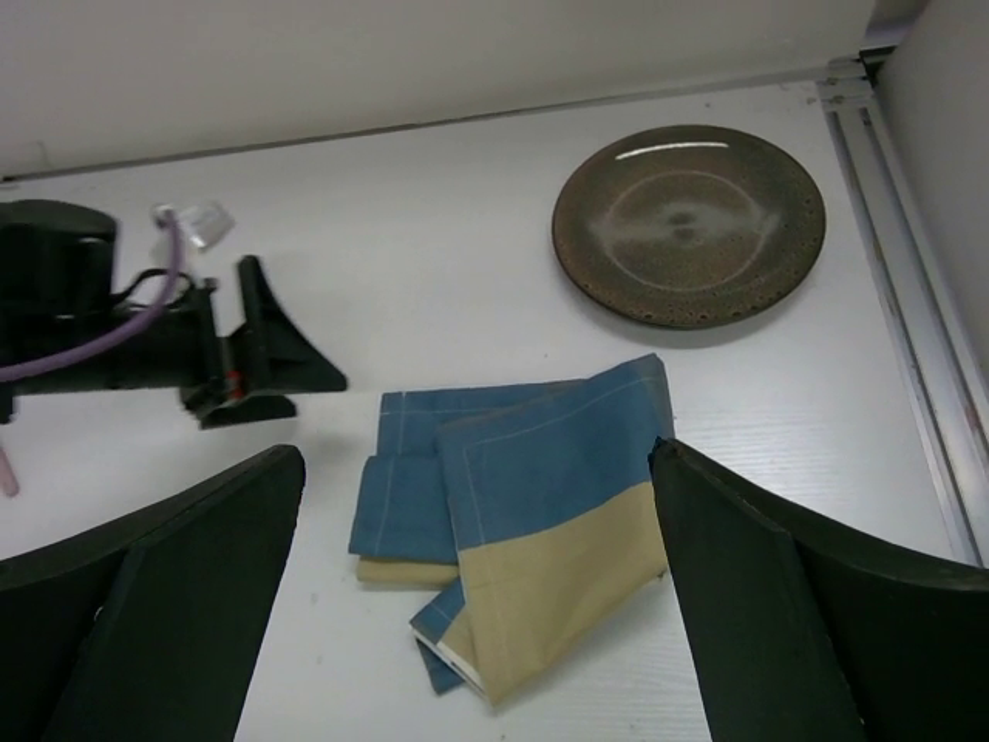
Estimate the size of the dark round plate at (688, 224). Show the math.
Real size ≈ 23.9 cm
Opposite edges: (552, 226), (824, 226)
Size in pixels = 824 − 552 = 272 px
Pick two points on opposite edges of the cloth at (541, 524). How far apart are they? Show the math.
Real size ≈ 21.0 cm
Opposite edges: (534, 676), (547, 395)
Size in pixels = √((547 − 534)² + (676 − 395)²) = 281 px
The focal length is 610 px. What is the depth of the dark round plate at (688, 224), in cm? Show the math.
Distance = focal length × real size ÷ size in pixels = 610 × 23.9 ÷ 272 = 53.6 cm
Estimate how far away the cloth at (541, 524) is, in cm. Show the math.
Distance = focal length × real size ÷ size in pixels = 610 × 21.0 ÷ 281 = 45.6 cm
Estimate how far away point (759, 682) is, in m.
0.09
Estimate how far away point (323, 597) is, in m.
0.48
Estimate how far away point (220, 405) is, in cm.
43.2
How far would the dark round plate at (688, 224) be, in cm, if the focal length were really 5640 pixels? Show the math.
Distance = focal length × real size ÷ size in pixels = 5640 × 23.9 ÷ 272 = 495.6 cm
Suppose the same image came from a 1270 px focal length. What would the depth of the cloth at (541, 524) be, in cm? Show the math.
Distance = focal length × real size ÷ size in pixels = 1270 × 21.0 ÷ 281 = 94.9 cm
